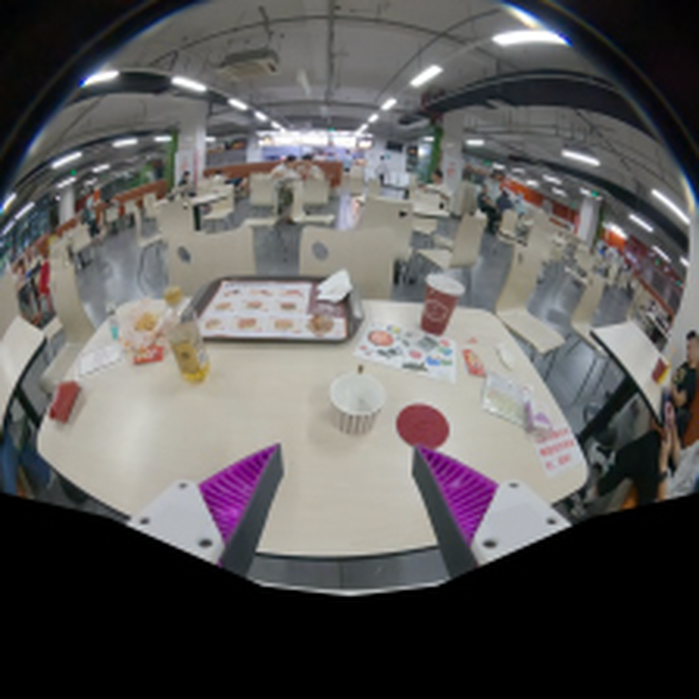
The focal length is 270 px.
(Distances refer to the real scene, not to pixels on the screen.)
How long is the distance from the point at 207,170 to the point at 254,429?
7.129 m

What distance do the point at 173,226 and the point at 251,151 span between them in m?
5.686

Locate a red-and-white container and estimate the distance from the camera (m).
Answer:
[441,304], 0.568 m

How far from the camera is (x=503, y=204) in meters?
4.696

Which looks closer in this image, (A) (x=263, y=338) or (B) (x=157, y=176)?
(A) (x=263, y=338)

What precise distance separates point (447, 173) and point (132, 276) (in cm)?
667.3

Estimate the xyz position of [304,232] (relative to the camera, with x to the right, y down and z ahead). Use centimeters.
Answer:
(-15.3, -37.5, 82.3)

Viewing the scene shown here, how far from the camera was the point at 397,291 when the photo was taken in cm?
224.8

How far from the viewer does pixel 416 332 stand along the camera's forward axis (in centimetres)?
62.5

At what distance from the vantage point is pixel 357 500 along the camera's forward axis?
0.313 m

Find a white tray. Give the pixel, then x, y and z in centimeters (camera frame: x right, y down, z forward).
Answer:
[269, 310], at (-19.4, -8.9, 62.7)

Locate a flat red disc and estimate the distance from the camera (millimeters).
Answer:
[422, 425], 418 millimeters

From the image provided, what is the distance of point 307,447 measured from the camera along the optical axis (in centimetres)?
37.1

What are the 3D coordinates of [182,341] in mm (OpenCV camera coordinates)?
(-264, -10, 369)

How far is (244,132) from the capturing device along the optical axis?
5.093 metres

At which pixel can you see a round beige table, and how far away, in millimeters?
(298, 454), 361 millimeters

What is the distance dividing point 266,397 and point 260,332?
18.0 centimetres

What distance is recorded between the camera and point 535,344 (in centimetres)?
121.8

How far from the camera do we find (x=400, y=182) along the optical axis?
648.1cm

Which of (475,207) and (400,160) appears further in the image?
(400,160)

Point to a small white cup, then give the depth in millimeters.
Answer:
(354, 400), 427 millimeters
